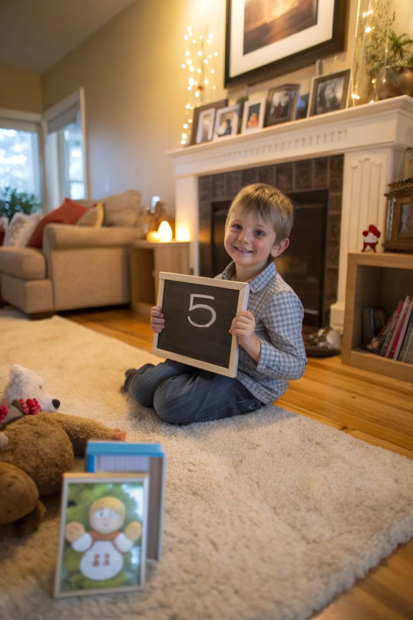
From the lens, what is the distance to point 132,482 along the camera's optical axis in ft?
2.30

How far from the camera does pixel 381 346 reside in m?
1.94

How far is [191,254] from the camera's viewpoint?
334cm

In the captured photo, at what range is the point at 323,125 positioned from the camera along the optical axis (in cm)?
226

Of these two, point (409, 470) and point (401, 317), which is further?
point (401, 317)

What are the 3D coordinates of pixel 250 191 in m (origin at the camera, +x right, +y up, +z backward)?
(0.14, 0.37, -1.36)

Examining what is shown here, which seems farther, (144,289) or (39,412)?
(144,289)

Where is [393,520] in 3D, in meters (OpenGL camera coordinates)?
(0.38, -0.43, -0.90)

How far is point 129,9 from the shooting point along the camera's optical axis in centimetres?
410

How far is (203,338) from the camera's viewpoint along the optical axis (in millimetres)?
1363

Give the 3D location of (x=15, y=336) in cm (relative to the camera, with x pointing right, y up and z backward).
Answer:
(-107, -15, -247)

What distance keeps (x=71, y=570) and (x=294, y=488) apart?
0.52m

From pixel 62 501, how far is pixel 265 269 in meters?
0.93

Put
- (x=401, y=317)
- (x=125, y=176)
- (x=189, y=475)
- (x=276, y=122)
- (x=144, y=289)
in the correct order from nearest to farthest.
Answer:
(x=189, y=475) → (x=401, y=317) → (x=276, y=122) → (x=144, y=289) → (x=125, y=176)

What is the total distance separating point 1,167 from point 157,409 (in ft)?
19.4

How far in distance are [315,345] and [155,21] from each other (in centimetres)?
325

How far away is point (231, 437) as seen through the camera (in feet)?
4.13

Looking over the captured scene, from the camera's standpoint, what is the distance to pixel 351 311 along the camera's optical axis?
1985mm

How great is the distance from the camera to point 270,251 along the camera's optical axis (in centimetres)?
138

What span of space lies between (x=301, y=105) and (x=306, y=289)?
1052mm

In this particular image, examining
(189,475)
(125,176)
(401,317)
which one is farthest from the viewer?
(125,176)

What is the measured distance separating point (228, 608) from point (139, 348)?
5.39 ft

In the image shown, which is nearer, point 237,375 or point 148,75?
point 237,375
